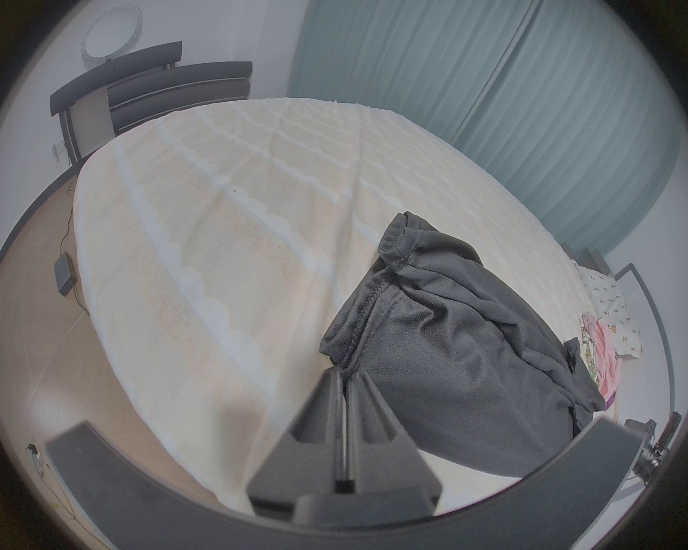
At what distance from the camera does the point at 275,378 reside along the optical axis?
0.286 feet

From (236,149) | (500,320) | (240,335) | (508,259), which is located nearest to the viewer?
(240,335)

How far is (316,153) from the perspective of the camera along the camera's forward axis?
243 millimetres

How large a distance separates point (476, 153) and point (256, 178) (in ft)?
5.110

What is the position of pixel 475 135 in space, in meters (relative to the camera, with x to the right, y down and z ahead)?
(0.938, -0.983, 0.940)

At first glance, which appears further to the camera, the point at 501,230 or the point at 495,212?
the point at 495,212

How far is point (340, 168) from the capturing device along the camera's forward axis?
231mm

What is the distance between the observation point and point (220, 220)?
0.128m

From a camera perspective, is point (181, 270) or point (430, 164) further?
point (430, 164)

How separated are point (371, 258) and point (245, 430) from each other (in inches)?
5.56

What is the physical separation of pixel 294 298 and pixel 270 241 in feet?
0.163

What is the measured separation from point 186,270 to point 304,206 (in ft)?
0.367

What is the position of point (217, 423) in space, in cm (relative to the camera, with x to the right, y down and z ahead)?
(-6.3, 7.4, 6.6)

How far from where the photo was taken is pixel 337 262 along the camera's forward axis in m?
0.139

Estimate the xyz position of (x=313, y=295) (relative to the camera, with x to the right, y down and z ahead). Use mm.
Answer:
(-19, 14, 119)

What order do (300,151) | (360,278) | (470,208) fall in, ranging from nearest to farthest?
(360,278) < (300,151) < (470,208)

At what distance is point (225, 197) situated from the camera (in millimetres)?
143

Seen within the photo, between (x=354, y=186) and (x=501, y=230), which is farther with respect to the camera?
(x=501, y=230)

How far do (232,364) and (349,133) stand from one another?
442 mm

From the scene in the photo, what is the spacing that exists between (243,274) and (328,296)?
5.7cm

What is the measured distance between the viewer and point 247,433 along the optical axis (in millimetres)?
68

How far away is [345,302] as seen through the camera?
0.123 meters

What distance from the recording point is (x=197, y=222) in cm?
12.1
